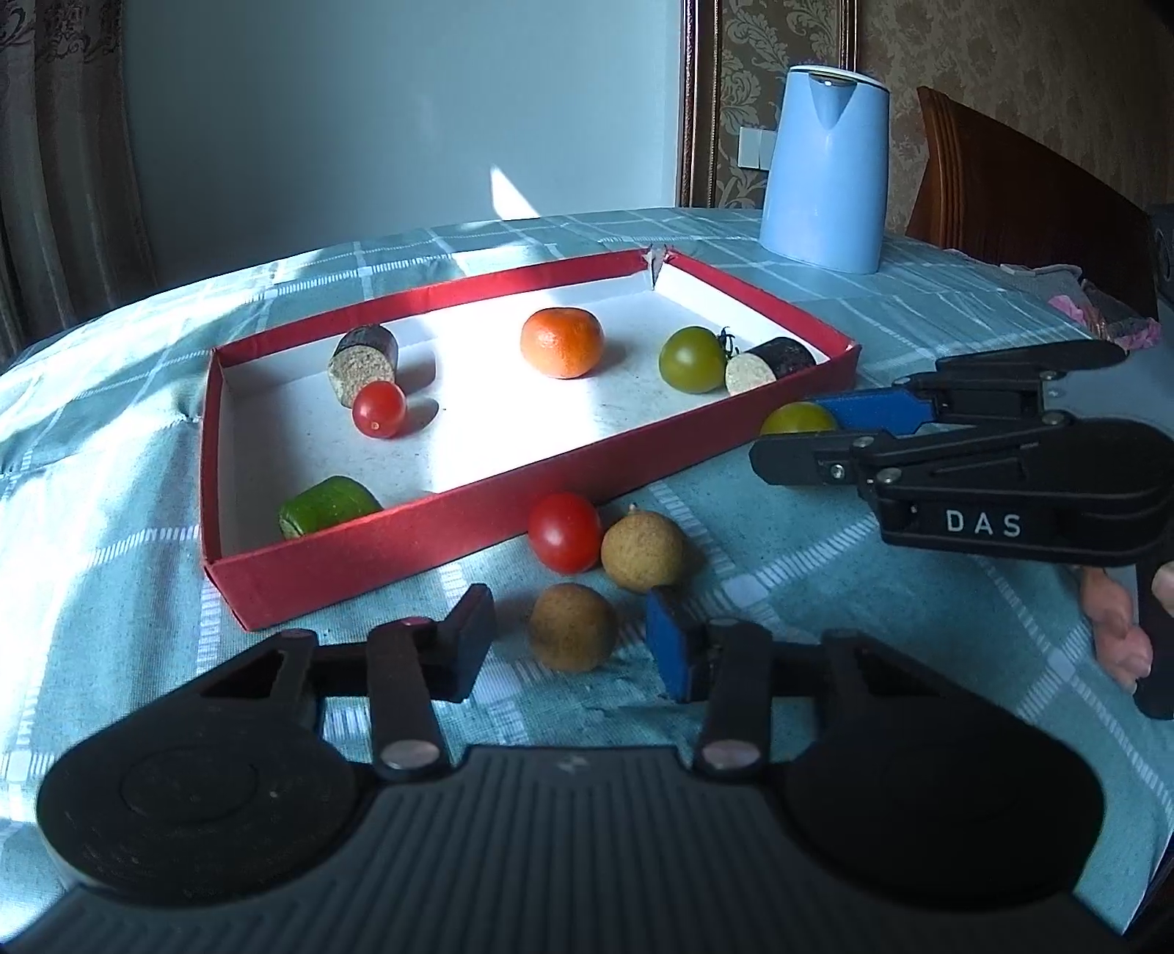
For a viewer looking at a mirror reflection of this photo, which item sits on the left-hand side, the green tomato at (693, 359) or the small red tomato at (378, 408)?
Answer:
the green tomato
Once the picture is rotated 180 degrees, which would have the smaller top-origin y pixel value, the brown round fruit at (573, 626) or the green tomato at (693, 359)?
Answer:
the brown round fruit
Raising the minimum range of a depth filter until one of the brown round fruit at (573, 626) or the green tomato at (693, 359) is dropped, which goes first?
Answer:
the brown round fruit
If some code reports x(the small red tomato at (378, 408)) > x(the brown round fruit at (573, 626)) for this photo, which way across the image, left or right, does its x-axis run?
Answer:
left
